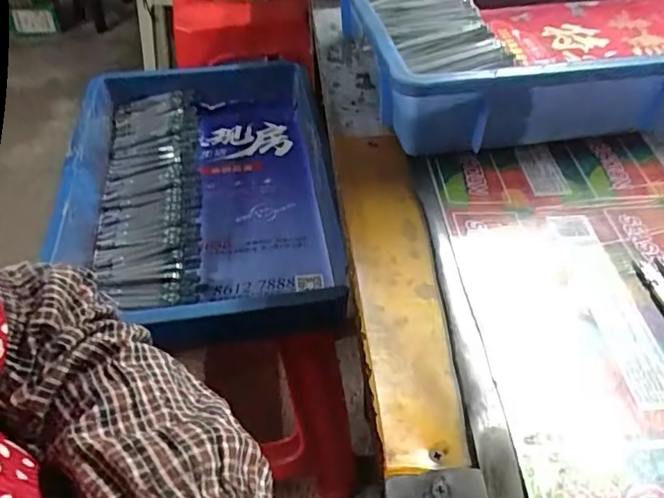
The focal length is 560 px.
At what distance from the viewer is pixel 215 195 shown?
2.245 feet

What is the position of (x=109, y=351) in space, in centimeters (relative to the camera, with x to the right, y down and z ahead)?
(-12.0, 5.5, 30.1)

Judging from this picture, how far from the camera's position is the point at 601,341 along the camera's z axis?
32.8 cm

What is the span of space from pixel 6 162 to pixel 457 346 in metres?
1.701

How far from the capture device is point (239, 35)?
1.045 meters

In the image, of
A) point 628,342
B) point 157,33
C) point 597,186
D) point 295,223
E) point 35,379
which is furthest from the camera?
point 157,33

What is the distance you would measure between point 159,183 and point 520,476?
515 mm

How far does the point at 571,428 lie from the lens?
11.44 inches

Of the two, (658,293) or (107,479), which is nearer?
(107,479)

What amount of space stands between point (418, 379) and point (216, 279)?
0.322m

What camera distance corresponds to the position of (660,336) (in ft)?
1.089

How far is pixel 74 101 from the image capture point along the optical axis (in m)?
1.623

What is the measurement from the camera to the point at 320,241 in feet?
1.994

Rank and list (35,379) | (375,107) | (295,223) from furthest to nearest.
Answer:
(295,223), (375,107), (35,379)

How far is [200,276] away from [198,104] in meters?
0.303

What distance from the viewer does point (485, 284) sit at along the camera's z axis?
357 millimetres

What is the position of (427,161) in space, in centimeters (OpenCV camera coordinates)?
(7.5, -6.9, 44.0)

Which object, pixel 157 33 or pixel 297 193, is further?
pixel 157 33

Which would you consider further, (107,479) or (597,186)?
(597,186)

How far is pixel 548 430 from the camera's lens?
29.0cm

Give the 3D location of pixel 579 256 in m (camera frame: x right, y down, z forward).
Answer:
(0.169, 0.005, 0.378)

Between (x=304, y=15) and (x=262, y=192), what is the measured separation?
1.844 ft

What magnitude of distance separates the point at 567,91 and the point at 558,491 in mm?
278
